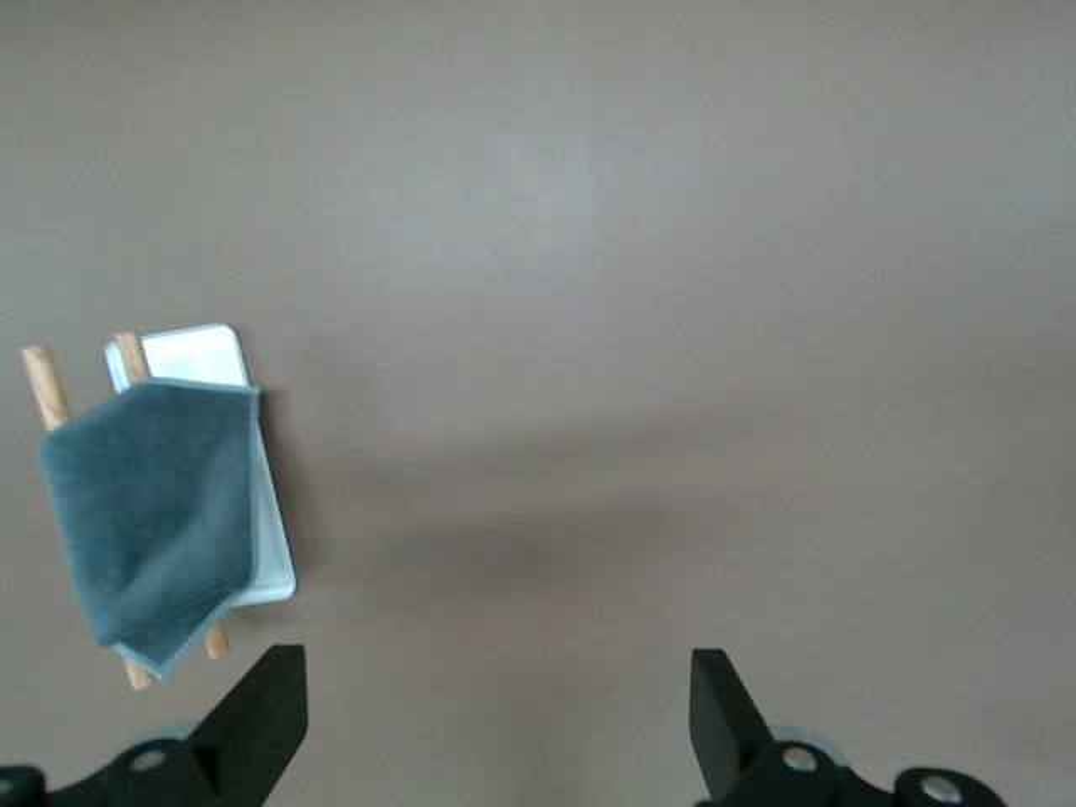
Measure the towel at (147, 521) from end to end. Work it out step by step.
Actual size ≈ 19.7 cm
Edge pixels: (146, 668), (149, 379)
Size in pixels = sqrt((149 - 146)^2 + (668 - 379)^2) = 289 px
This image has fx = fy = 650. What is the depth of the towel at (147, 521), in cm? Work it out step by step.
Depth = focal length * actual size / size in pixels = 650 * 19.7 / 289 = 44.3 cm
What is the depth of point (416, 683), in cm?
58.7
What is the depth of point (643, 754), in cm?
60.2
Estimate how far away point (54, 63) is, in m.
0.491
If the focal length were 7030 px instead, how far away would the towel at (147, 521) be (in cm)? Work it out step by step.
Depth = focal length * actual size / size in pixels = 7030 * 19.7 / 289 = 479.2 cm
